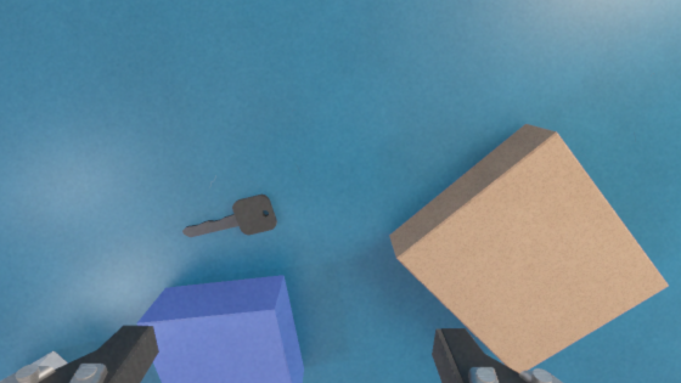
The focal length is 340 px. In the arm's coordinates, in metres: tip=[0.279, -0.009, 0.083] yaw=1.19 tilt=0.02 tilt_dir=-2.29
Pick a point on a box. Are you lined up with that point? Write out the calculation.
Box: pixel (228, 349)
Where the gripper would land: (314, 226)
Offset right in the image ≈ -0.045 m
Offset up in the image ≈ -0.059 m
Image right, in the arm's axes = (cos(yaw), sin(yaw)) = (cos(1.19), sin(1.19)) = (0.372, 0.928)
Image up, in the arm's axes = (-sin(yaw), cos(yaw)) = (-0.928, 0.372)
Move = offset right * image right + offset up * image up = -0.045 * (0.372, 0.928) + (-0.059) * (-0.928, 0.372) = (0.038, -0.064) m
Goal = tip + move = (0.279, -0.009) + (0.038, -0.064) = (0.317, -0.073) m
Distance to move = sqrt(0.038^2 + (-0.064)^2) = 0.074 m
Lined up (within 0.02 m)? 0.074 >= 0.02, so no
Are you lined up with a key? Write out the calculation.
Key: pixel (241, 218)
Where the gripper would land: (314, 226)
Offset right in the image ≈ -0.041 m
Offset up in the image ≈ 0.005 m
Image right, in the arm's axes = (cos(yaw), sin(yaw)) = (cos(1.19), sin(1.19)) = (0.372, 0.928)
Image up, in the arm's axes = (-sin(yaw), cos(yaw)) = (-0.928, 0.372)
Move = offset right * image right + offset up * image up = -0.041 * (0.372, 0.928) + 0.005 * (-0.928, 0.372) = (-0.020, -0.036) m
Goal = tip + move = (0.279, -0.009) + (-0.020, -0.036) = (0.259, -0.045) m
Distance to move = sqrt((-0.020)^2 + (-0.036)^2) = 0.041 m
Lined up (within 0.02 m)? 0.041 >= 0.02, so no
